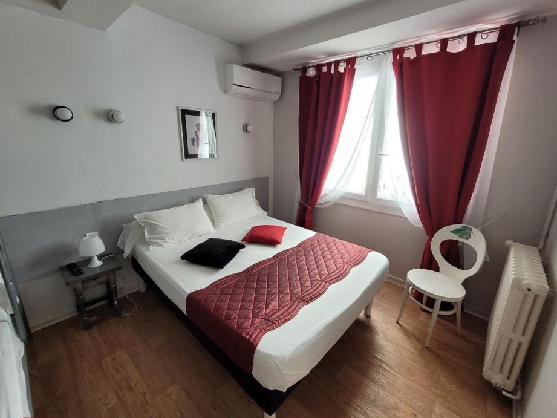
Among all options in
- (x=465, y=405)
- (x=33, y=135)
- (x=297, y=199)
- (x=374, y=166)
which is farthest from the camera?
(x=297, y=199)

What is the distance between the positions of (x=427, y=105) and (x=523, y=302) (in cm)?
157

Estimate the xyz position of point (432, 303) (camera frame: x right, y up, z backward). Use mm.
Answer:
(1466, -888, -2175)

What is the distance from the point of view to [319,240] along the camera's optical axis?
2.29 meters

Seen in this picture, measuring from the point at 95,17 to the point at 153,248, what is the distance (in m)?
1.79

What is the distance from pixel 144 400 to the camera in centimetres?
143

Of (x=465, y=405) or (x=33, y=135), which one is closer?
(x=465, y=405)

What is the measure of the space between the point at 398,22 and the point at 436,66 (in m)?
0.53

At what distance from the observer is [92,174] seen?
1.98 m

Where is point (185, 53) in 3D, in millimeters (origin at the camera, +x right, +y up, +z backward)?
(-931, 1578, -2311)

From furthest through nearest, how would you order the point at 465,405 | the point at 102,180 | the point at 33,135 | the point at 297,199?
1. the point at 297,199
2. the point at 102,180
3. the point at 33,135
4. the point at 465,405

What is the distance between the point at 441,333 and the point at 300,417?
136 centimetres

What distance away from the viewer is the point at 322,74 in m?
2.56

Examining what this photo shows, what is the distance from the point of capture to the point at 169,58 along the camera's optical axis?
2220 millimetres

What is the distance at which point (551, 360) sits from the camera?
1.07 meters

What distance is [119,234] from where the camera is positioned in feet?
7.23

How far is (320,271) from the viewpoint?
1766 millimetres

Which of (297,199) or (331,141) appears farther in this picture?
(297,199)

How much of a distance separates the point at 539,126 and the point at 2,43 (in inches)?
146

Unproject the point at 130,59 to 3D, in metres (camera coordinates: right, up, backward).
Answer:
(-1.29, 1.31, -2.02)

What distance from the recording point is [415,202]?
2162 millimetres

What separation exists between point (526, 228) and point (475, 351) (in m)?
1.02

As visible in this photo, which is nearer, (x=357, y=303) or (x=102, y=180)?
(x=357, y=303)
